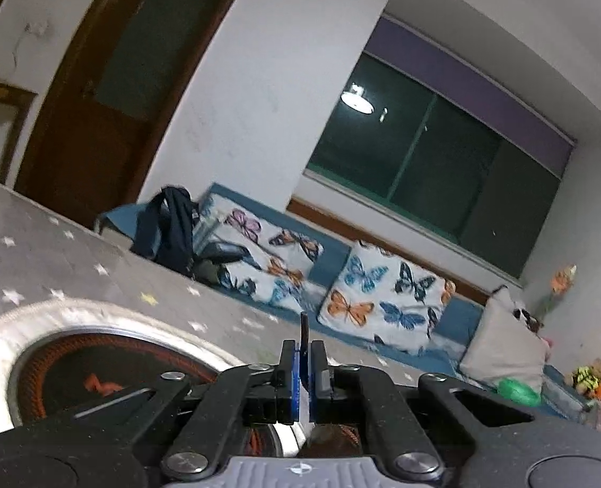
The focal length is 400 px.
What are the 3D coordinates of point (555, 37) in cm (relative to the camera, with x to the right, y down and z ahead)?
(173.2, -142.4, 200.4)

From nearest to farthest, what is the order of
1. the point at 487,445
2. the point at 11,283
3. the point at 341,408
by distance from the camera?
the point at 487,445 < the point at 341,408 < the point at 11,283

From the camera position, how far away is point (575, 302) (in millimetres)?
2207

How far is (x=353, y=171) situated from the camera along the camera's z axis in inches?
109.55

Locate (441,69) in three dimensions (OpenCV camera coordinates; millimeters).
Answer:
(1063, -1334, 2655)

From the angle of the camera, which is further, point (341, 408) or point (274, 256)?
point (274, 256)

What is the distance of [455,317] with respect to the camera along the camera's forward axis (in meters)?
2.102

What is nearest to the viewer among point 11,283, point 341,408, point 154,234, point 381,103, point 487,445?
point 487,445

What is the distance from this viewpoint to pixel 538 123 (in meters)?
2.751

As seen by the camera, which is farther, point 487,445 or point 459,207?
point 459,207

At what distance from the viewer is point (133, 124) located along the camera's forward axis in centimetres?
220.2

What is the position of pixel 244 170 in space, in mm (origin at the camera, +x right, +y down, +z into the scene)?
(-302, -398, 2086)

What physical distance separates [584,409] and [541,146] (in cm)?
215.8

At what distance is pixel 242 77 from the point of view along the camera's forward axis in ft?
6.545

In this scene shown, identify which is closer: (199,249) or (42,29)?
(199,249)

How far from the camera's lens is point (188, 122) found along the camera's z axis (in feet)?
6.613

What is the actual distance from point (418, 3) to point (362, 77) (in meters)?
0.695

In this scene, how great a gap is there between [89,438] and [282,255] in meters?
1.819

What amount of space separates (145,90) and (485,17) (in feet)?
7.217

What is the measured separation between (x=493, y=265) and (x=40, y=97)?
11.244ft

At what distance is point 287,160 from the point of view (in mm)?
2097

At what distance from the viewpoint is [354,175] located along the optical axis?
9.153 ft

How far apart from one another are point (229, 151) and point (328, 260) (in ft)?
2.561
